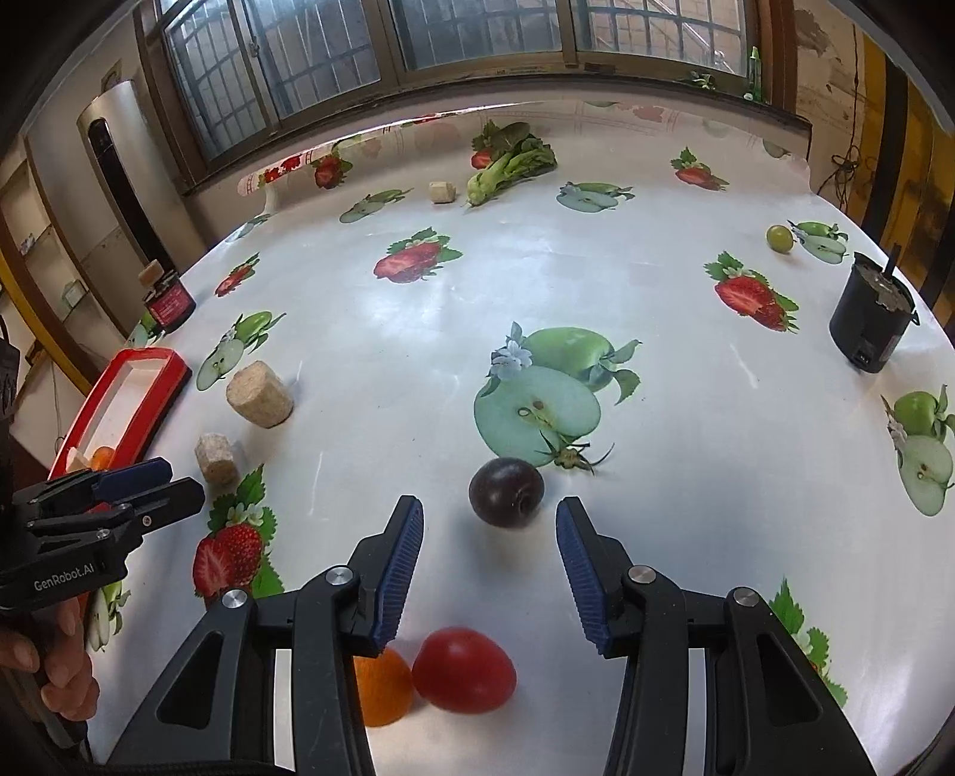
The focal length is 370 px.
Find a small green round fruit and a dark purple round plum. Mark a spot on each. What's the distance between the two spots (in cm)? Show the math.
Small green round fruit: pixel (779, 237), depth ≈ 22.6 cm
Dark purple round plum: pixel (506, 491), depth ≈ 13.3 cm
Difference across the image ≈ 31.9 cm
Depth difference = 22.6 − 13.3 = 9.3 cm
Distance = √(difference across the image² + depth difference²) = √(31.9² + 9.3²) = 33.2 cm
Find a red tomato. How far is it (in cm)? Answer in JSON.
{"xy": [464, 670], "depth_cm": 9.2}
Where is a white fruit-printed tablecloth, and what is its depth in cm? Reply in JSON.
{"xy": [597, 286], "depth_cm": 22.6}
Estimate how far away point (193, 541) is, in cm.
15.7
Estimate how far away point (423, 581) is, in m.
0.14
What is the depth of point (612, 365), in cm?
18.6
